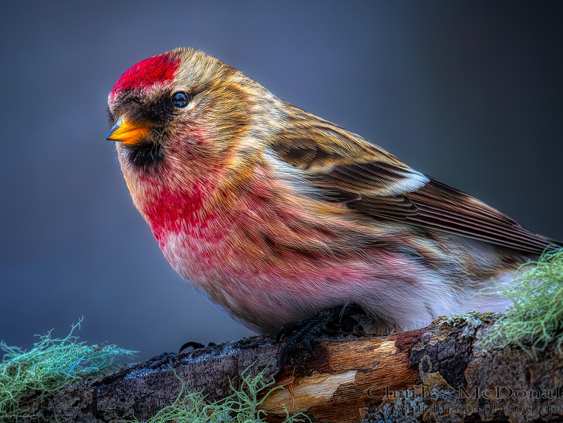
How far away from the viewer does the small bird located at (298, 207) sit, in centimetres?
Looks like 14.5 centimetres.
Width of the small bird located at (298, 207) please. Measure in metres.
Best guess: 0.047 metres.
